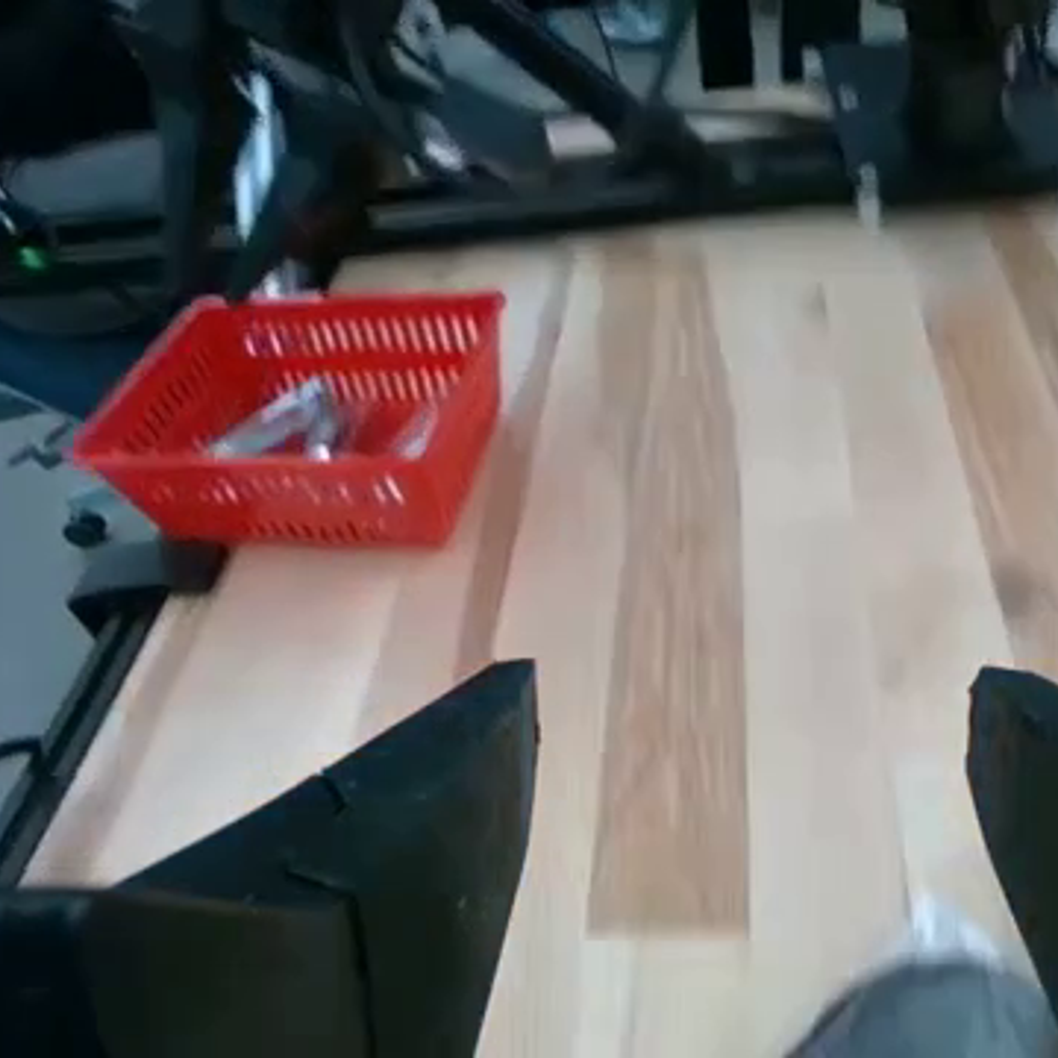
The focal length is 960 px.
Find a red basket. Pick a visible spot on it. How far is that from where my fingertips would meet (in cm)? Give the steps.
Where the fingertips would meet: at (757, 694), depth ≈ 10.9 cm
Red basket: at (404, 351), depth ≈ 43.6 cm
Ahead = object depth - fingertip depth = 43.6 - 10.9 = 32.7 cm
Right of the fingertips ≈ -12.9 cm
Down from the fingertips ≈ -10.1 cm
Distance = √(ahead² + right² + down²) = √(32.7² + (-12.9)² + (-10.1)²) = 36.6 cm
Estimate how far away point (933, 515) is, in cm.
36.3
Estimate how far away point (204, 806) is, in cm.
31.2
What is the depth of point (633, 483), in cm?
39.9
